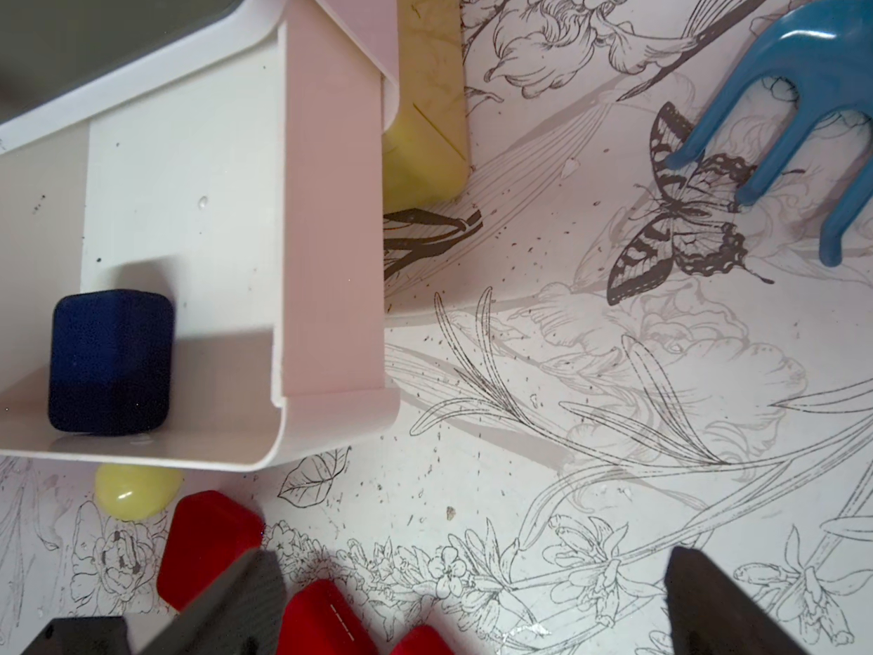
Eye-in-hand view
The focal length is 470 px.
Is there a white drawer in view? Write 1 for yes and 0 for no.
1
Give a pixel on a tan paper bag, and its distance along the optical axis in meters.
not in the image
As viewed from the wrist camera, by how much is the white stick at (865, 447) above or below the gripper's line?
not in frame
